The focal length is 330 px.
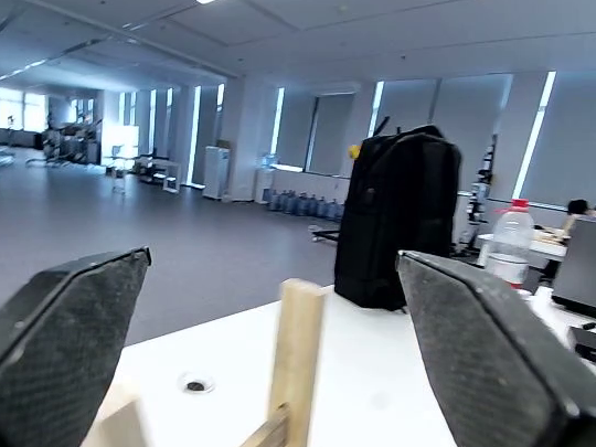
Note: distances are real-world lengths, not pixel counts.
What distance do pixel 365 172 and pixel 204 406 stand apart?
61.0 cm

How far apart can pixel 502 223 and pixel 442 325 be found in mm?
881

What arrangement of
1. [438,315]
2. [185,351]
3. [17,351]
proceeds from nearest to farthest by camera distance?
[17,351] < [438,315] < [185,351]

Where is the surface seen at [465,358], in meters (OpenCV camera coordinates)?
(0.033, 0.026, 0.066)

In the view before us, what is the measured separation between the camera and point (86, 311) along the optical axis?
0.07 m

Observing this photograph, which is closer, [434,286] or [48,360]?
[48,360]

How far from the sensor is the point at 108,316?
2.96 inches

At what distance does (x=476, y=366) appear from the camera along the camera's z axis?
62 mm

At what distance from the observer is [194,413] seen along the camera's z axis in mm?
416

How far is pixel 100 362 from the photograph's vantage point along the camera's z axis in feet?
0.23

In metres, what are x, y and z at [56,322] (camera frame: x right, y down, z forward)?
(-0.043, 0.018, 0.057)

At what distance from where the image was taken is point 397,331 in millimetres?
747

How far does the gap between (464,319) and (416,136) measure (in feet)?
2.58

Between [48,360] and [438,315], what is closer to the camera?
[48,360]

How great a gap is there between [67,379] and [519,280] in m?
0.94

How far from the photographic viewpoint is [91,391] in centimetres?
6.7

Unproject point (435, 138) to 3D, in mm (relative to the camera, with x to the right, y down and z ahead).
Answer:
(317, -195, 806)

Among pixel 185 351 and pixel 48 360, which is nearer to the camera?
pixel 48 360

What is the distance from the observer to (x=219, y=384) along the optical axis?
1.561 ft

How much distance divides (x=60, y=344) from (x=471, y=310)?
0.253 feet

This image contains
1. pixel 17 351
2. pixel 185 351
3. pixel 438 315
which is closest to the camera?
pixel 17 351

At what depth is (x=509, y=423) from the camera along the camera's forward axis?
0.05 metres

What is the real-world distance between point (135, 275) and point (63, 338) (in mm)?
32
